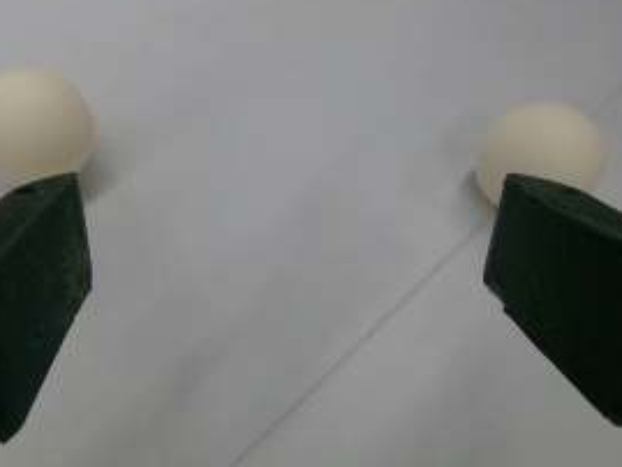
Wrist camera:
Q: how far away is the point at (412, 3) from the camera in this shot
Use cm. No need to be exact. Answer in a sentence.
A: That's 25 centimetres.
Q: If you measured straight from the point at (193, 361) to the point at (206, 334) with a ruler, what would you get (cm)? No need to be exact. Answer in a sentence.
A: They're about 1 centimetre apart.
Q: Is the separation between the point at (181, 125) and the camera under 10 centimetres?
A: no
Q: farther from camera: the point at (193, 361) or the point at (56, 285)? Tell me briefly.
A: Farther: the point at (193, 361)
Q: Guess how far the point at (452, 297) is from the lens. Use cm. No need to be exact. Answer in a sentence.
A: The depth is 18 centimetres.
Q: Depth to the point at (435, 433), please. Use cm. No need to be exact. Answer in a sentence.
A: The depth is 16 centimetres.
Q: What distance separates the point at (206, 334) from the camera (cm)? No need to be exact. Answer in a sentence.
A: I'd estimate 16 centimetres.
